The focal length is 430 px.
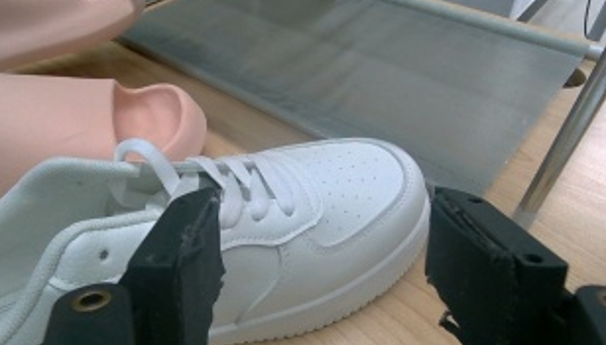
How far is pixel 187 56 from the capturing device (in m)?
0.431

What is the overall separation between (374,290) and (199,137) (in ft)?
0.516

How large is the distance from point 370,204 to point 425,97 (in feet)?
0.626

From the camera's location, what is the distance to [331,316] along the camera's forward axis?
0.708 feet

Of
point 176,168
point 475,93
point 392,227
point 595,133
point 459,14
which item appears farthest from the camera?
point 459,14

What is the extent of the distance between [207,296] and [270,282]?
0.336ft

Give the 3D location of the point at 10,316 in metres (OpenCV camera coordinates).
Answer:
(-0.098, 0.048, 0.137)

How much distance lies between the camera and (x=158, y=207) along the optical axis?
0.184m

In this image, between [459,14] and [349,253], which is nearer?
[349,253]

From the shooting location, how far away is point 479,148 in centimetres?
32.2

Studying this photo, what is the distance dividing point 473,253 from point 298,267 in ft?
0.378

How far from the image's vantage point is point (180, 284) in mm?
71

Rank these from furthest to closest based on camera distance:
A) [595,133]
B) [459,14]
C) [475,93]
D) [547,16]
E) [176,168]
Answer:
[547,16] → [459,14] → [475,93] → [595,133] → [176,168]

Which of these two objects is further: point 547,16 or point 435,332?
point 547,16

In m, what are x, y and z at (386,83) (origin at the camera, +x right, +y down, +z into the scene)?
(0.074, -0.078, 0.387)

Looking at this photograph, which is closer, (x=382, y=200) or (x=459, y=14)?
(x=382, y=200)

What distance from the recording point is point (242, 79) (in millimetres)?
397

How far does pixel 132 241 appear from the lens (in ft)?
0.482

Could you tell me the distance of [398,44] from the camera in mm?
437

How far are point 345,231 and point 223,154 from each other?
0.502 ft

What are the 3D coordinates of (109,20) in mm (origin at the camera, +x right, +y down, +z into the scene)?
(-159, -124, 350)

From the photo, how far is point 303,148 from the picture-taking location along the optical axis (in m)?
0.241

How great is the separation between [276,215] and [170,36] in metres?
0.345
